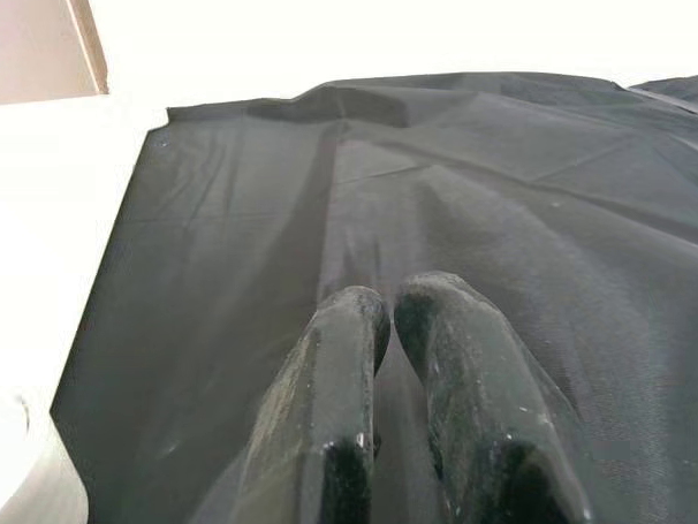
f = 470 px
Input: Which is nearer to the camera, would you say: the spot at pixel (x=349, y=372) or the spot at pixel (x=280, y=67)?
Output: the spot at pixel (x=349, y=372)
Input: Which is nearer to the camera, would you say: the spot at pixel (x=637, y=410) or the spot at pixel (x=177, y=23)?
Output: the spot at pixel (x=637, y=410)
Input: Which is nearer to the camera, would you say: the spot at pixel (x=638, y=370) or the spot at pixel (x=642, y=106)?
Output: the spot at pixel (x=638, y=370)
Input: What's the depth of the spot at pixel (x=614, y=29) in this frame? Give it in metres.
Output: 0.453 m
